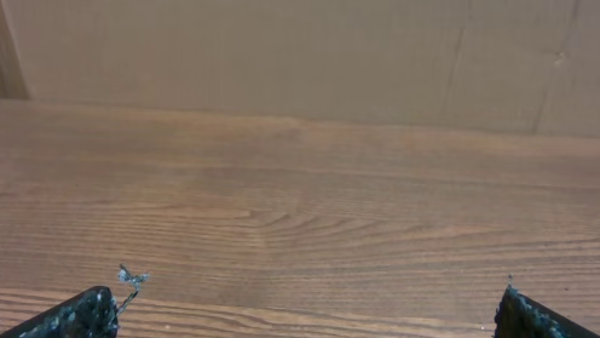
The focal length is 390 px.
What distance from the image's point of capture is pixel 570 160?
1.723ft

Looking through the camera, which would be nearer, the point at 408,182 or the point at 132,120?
the point at 408,182

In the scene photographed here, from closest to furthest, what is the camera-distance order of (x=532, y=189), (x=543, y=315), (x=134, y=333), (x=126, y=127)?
(x=543, y=315) < (x=134, y=333) < (x=532, y=189) < (x=126, y=127)

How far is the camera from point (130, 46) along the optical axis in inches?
23.43

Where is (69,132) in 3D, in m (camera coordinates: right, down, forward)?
(-0.322, -0.051, 0.556)

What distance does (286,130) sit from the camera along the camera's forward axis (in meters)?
0.580

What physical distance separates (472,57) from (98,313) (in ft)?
1.919

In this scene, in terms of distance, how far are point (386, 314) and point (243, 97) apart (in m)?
0.419

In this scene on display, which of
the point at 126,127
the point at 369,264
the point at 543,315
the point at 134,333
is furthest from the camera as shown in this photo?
the point at 126,127

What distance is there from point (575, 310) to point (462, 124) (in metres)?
0.355

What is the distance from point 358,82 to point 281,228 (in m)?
0.297

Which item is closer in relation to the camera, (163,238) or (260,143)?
(163,238)

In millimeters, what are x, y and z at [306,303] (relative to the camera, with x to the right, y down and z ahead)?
(5, 104, 305)

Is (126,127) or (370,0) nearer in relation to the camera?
(370,0)

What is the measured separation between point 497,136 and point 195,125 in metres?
0.455

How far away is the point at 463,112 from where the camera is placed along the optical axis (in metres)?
0.596

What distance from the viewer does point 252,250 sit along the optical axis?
0.356 metres

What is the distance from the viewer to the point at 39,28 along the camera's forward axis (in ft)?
1.947

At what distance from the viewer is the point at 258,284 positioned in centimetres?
32.2

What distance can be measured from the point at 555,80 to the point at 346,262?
0.451 metres

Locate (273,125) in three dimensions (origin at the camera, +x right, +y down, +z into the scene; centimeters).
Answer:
(-3.9, -6.6, 59.7)

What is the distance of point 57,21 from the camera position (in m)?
0.586

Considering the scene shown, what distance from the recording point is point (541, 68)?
0.555m
